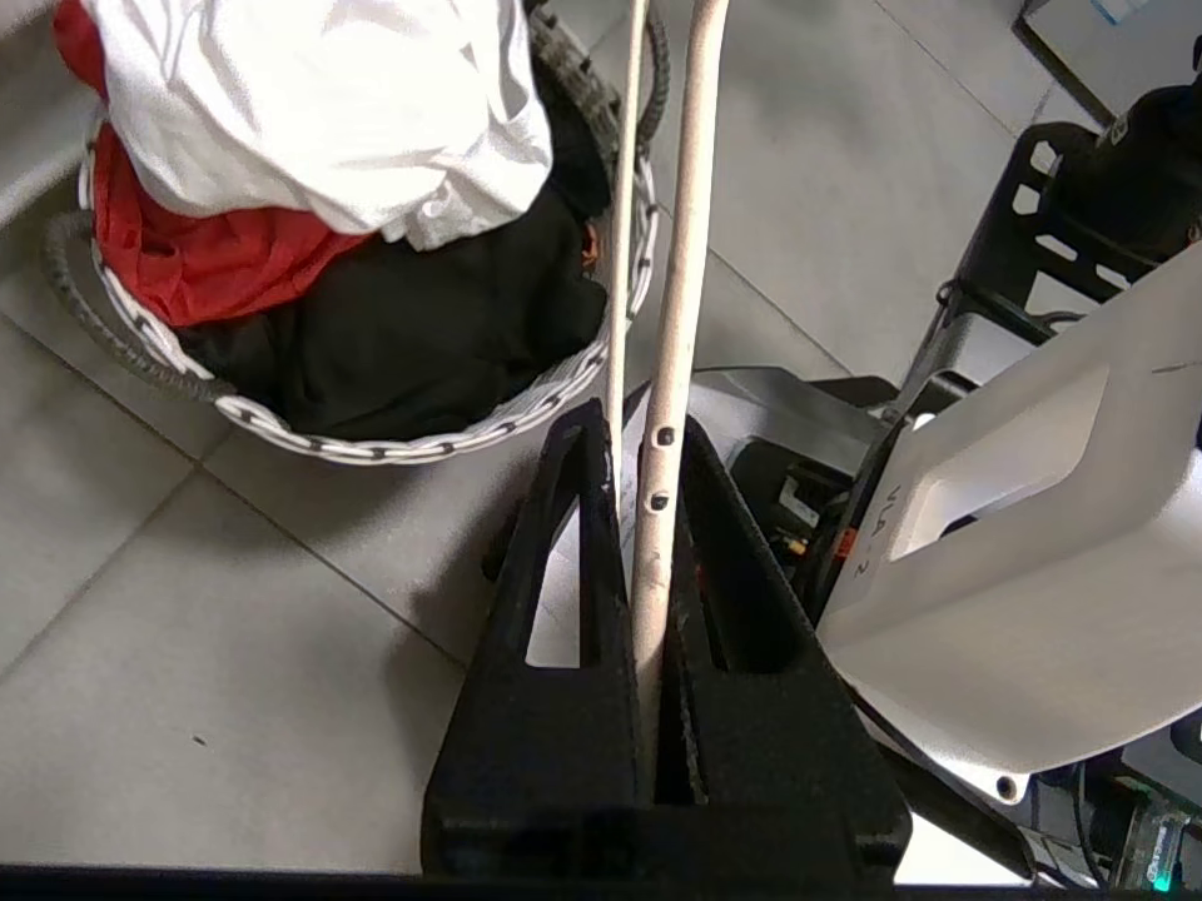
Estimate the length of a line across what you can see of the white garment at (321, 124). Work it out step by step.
Real size ~ 25.0 cm
Opposite edges: (113, 124), (547, 124)
Size in pixels = 547 - 113 = 434 px
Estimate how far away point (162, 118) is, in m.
0.399
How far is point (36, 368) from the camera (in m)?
0.732
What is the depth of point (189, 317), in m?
0.484
